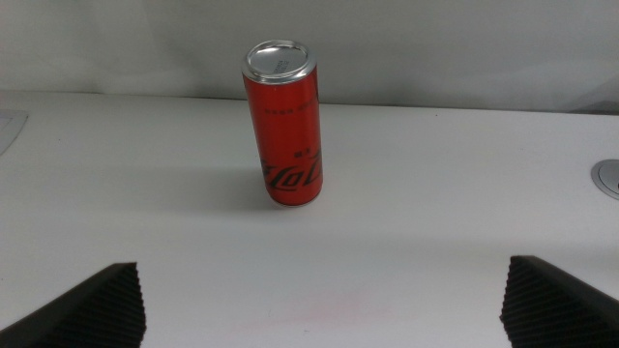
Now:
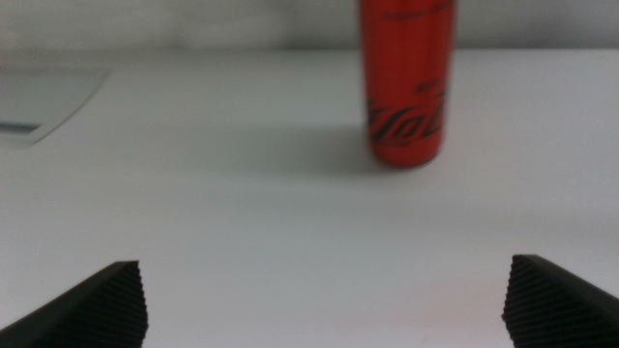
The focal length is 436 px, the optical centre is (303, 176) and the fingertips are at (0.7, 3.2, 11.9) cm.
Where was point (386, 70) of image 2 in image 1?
[272, 143]
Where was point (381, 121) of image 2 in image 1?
[273, 174]
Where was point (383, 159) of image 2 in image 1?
[277, 200]
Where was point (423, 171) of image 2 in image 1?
[307, 208]
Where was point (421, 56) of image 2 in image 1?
[296, 135]
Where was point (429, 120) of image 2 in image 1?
[308, 174]
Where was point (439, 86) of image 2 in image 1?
[311, 152]
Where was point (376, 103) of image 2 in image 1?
[268, 163]
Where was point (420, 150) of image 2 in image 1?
[303, 193]
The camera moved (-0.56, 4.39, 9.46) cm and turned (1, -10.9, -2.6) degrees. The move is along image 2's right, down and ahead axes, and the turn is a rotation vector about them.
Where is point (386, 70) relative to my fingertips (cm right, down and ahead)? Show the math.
In image 1: (272, 143)
Lens distortion: small
Without the rotation = (272, 143) rotated by (-1, 10.9, 2.6) degrees = (357, 151)
Parallax in y = 151 − 70 = 81 px
Pixels from centre = 151 − 176 = -25 px
Depth = (focal length × move down − pixels from centre × move ahead) / parallax = (436 × 4.39 − (-25) × 9.46) / 81 = (1914.04 − (-236.5)) / 81 = 2150.54 / 81 = 26.5 cm
Right of the camera = (x − centre x) × depth / focal length = (386 − 303) × 26.5 / 436 = 5.0 cm
Down from the camera = (y − centre y) × depth / focal length = (70 − 176) × 26.5 / 436 = -6.4 cm
From the fingertips = (right, down, depth) − fingertips = (5.0, -6.4, 26.5) − (0.7, 3.2, 11.9) = (4.3, -9.6, 14.6) cm
Between the fingers? no
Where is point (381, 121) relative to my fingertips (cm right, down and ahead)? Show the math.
In image 1: (273, 174)
Lens distortion: small
Without the rotation = (273, 174) rotated by (-1, 10.9, 2.6) degrees = (356, 182)
Parallax in y = 182 − 121 = 61 px
Pixels from centre = 182 − 176 = 6 px
Depth = (focal length × move down − pixels from centre × move ahead) / parallax = (436 × 4.39 − 6 × 9.46) / 61 = (1914.04 − 56.76) / 61 = 1857.28 / 61 = 30.4 cm
Right of the camera = (x − centre x) × depth / focal length = (381 − 303) × 30.4 / 436 = 5.4 cm
Down from the camera = (y − centre y) × depth / focal length = (121 − 176) × 30.4 / 436 = -3.8 cm
From the fingertips = (right, down, depth) − fingertips = (5.4, -3.8, 30.4) − (0.7, 3.2, 11.9) = (4.7, -7.0, 18.5) cm
Between the fingers? no
